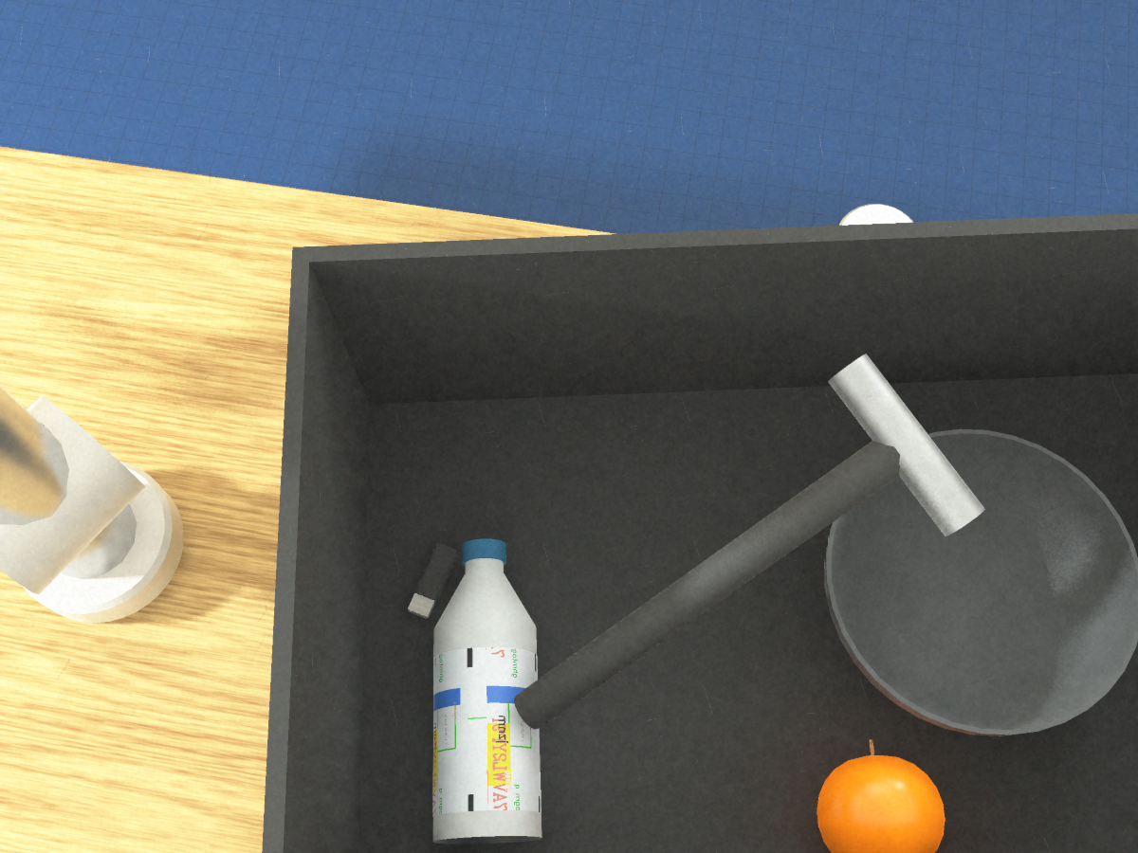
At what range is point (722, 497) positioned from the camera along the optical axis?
91.1cm

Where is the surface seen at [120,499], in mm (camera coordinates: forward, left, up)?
(794, 282, -46)

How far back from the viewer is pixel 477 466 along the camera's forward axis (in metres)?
0.922

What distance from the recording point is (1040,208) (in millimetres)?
1691

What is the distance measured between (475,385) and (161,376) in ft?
0.801

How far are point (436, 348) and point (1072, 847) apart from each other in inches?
20.88

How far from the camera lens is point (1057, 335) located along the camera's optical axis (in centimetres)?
87.3

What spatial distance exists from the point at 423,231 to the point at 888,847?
1.852 feet

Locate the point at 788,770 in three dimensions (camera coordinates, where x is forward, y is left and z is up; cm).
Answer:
(83.9, -14.6, -22.9)

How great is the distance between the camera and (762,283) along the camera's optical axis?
0.786 m

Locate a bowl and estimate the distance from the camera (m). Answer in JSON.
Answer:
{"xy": [988, 591], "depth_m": 0.878}

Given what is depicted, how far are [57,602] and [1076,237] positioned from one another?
0.697m

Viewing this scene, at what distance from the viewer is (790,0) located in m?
1.825

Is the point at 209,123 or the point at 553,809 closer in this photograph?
the point at 553,809

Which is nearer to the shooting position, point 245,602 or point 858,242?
point 858,242

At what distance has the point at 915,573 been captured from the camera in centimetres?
88.3

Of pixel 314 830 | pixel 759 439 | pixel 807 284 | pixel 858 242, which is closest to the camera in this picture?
pixel 314 830

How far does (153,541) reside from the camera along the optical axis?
87.1 cm
